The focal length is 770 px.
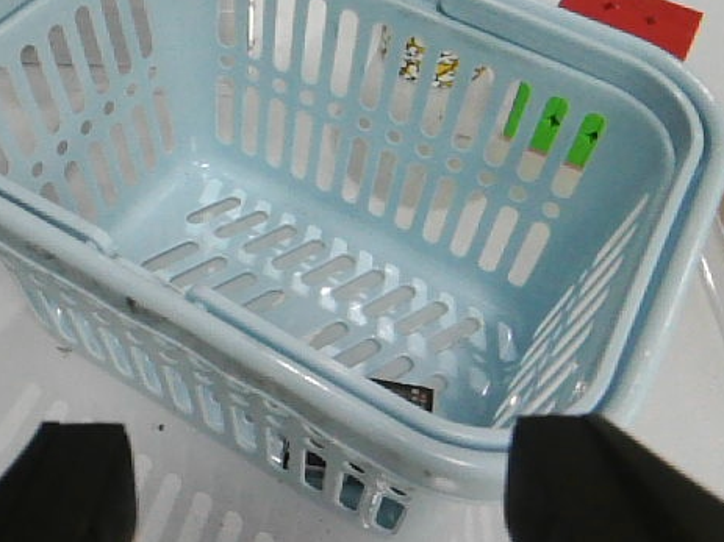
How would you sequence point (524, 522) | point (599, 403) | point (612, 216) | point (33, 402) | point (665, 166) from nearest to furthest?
point (524, 522) < point (599, 403) < point (665, 166) < point (612, 216) < point (33, 402)

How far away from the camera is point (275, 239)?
48.8cm

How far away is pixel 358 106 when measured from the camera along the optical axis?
42.8 centimetres

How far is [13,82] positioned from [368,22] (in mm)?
174

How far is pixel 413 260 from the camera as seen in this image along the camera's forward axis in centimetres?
48.5

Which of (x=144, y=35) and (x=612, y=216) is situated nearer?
(x=612, y=216)

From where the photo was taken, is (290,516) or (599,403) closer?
(599,403)

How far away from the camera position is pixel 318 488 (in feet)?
1.261

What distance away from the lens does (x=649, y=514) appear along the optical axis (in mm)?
91

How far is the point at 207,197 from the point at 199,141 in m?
0.038

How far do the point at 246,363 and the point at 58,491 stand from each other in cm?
14.8

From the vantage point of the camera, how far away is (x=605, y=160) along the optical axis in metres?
0.374

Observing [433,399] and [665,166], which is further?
[433,399]

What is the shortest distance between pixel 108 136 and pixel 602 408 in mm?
308

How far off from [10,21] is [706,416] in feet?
1.388

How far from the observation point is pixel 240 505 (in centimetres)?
39.6

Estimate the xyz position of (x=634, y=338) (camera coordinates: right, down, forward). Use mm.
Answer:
(88, 22, 260)

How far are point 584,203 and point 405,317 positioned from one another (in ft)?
0.412

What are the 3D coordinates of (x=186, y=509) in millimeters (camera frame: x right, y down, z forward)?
(-90, 122, 391)

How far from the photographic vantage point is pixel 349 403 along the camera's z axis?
233mm

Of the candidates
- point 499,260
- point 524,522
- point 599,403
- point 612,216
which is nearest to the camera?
point 524,522

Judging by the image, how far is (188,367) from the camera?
1.093 feet

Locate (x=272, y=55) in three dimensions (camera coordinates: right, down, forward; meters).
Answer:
(-0.050, -0.122, 0.433)
